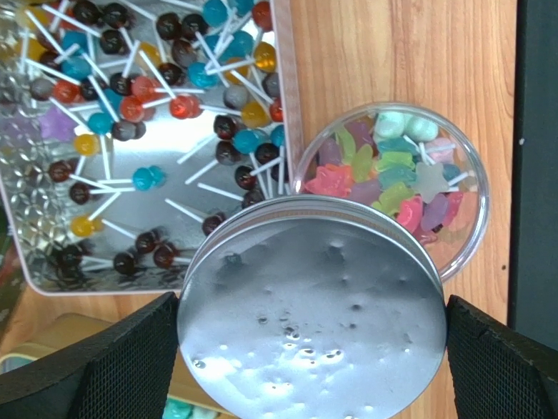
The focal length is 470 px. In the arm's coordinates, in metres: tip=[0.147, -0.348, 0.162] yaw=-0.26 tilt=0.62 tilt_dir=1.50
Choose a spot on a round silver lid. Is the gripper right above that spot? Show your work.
Round silver lid: at (313, 303)
Going straight down, the gripper lands at: (312, 303)
Gap right in the picture ≈ 0.003 m
Gap up in the picture ≈ 0.008 m
Picture right, in the arm's axes = (cos(yaw), sin(yaw)) = (cos(-0.26), sin(-0.26)) = (0.966, -0.257)
Picture up, in the arm's axes = (-sin(yaw), cos(yaw)) = (0.257, 0.966)
Move = gap right × picture right + gap up × picture up = 0.003 × (0.966, -0.257) + 0.008 × (0.257, 0.966) = (0.005, 0.007) m
Target = tip + move = (0.147, -0.348) + (0.005, 0.007) = (0.152, -0.341) m
Length of the move = √(0.005² + 0.007²) = 0.009 m
Lined up (within 0.02 m)? 0.009 < 0.02, so yes
